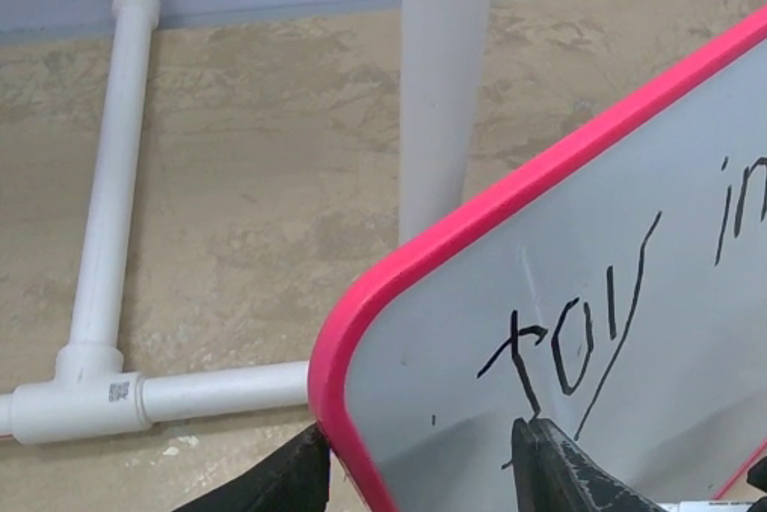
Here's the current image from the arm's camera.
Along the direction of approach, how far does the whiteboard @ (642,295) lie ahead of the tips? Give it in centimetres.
4.7cm

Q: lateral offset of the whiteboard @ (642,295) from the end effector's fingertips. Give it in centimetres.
right by 5.8cm

